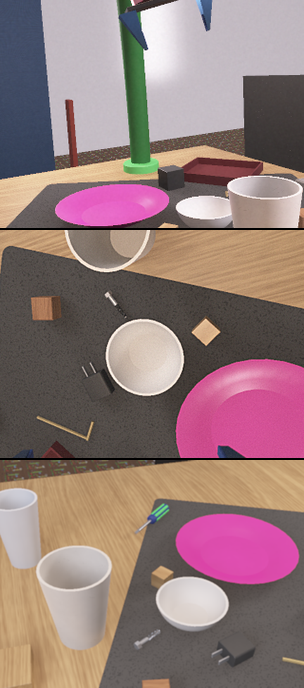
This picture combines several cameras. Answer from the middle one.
What distance is the bowl at column 145, row 357 from the camera at (m)? Answer in JSON.
=> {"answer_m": 0.454}
What distance is the bolt at column 115, row 303 from the camera at (m)? Answer in JSON.
=> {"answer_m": 0.443}
What distance is the cup at column 109, row 236 from the camera at (m)? Answer in JSON.
=> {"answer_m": 0.428}
What distance is the plate at column 267, row 425 from the camera at (m)? Answer in JSON.
=> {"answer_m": 0.447}
